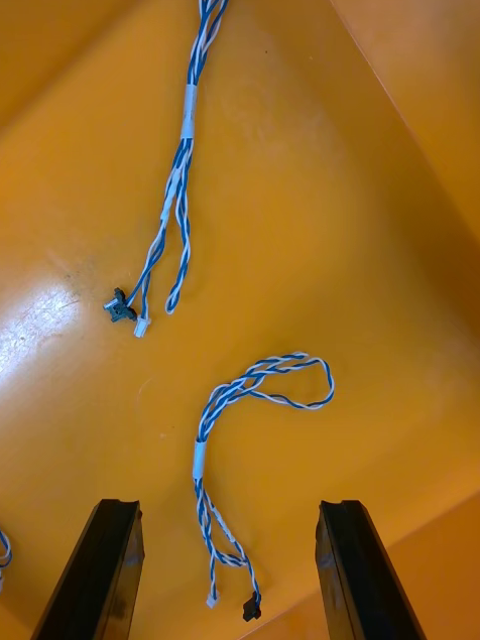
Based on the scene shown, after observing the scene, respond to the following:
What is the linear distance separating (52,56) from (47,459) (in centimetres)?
17.3

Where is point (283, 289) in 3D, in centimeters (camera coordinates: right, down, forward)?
(1.9, -1.3, 17.3)

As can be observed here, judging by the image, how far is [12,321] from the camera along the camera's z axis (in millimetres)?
172

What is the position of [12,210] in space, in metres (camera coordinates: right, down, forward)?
(-0.094, -0.046, 0.161)

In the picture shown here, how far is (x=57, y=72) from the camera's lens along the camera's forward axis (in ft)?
0.488

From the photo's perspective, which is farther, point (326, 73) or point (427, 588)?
point (427, 588)

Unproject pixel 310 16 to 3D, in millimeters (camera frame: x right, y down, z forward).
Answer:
(26, -114, 148)

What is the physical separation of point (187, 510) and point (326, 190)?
16.4 cm

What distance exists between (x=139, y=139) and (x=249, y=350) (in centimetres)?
9.9

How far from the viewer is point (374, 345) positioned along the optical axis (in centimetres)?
18.0

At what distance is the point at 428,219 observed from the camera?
0.551 feet

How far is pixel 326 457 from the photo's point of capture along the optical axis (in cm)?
19.3

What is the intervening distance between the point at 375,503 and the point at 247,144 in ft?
0.590

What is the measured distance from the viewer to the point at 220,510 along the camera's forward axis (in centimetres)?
19.8

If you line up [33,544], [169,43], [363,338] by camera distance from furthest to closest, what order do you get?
1. [33,544]
2. [363,338]
3. [169,43]

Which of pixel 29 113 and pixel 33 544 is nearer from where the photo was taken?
pixel 29 113

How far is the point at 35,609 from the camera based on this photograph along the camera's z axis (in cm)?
21.0

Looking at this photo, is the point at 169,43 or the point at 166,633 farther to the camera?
the point at 166,633

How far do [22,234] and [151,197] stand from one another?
0.187 ft

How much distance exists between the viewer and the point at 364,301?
0.575 ft

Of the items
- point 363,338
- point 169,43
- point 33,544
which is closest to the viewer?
point 169,43

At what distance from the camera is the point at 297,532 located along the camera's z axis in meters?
0.203

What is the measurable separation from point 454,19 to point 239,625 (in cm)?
29.9
